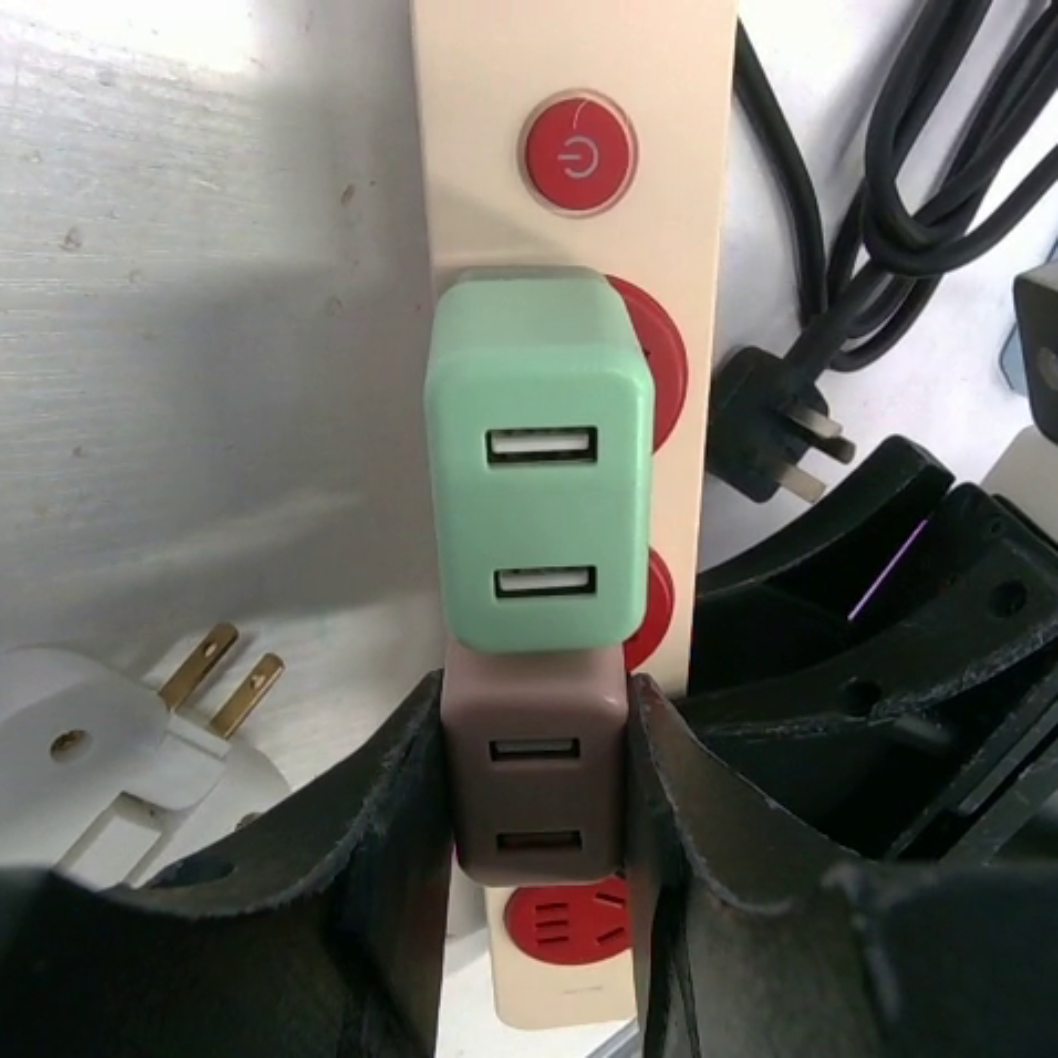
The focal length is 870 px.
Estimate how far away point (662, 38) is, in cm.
11.4
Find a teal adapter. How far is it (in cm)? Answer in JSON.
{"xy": [538, 370], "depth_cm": 9.8}
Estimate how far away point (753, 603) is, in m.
0.21
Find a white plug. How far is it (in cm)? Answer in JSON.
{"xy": [45, 762], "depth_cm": 13.3}
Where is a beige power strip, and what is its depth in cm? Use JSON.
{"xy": [572, 116], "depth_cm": 11.7}
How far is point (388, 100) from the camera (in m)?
0.14
